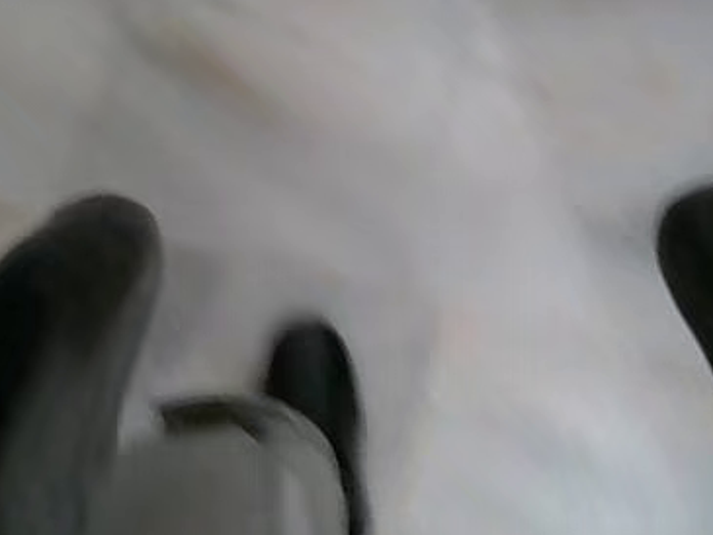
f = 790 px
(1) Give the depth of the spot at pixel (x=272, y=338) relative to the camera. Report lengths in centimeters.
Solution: 63.9 cm
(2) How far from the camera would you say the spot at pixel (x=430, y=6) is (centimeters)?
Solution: 63.9 cm
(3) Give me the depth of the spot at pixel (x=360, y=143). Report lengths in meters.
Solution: 0.639 m
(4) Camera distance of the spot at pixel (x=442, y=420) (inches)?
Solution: 25.1 in
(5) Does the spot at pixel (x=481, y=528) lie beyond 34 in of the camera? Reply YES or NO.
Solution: NO
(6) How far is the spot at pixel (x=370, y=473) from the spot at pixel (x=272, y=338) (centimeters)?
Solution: 13.2 cm
